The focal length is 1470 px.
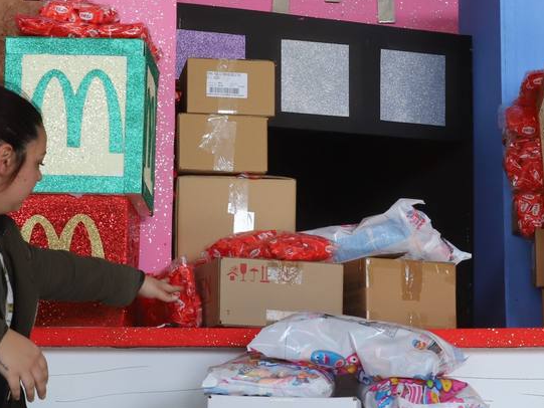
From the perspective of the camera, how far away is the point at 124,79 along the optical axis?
331 cm

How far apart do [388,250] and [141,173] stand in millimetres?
593

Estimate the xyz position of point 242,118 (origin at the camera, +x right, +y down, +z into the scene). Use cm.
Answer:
(-7, -21, 360)

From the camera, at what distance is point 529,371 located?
2899 millimetres

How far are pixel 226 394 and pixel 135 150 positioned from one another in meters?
0.83

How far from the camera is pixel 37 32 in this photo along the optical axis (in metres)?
3.33

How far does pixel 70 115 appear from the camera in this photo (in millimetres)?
3285

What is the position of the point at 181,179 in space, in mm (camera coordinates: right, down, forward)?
(-219, -60, 3586)

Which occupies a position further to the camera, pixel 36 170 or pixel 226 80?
pixel 226 80

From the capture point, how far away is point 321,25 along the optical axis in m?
4.06

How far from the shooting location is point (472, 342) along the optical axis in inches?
114

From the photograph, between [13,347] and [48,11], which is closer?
[13,347]

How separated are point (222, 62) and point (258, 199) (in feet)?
1.15

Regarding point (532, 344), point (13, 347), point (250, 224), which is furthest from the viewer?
point (250, 224)

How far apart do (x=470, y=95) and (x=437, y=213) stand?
0.34 meters

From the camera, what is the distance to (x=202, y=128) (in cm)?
359

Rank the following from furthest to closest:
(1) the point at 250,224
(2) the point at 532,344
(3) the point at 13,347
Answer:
(1) the point at 250,224 → (2) the point at 532,344 → (3) the point at 13,347

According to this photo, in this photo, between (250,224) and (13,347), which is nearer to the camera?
(13,347)

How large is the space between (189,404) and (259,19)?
1421 mm

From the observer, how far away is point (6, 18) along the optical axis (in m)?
4.51

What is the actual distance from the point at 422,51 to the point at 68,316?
1.38 metres

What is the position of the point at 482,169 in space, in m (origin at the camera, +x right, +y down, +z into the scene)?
(0.55, -0.09, 3.85)

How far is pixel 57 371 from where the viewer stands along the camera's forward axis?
9.66 feet
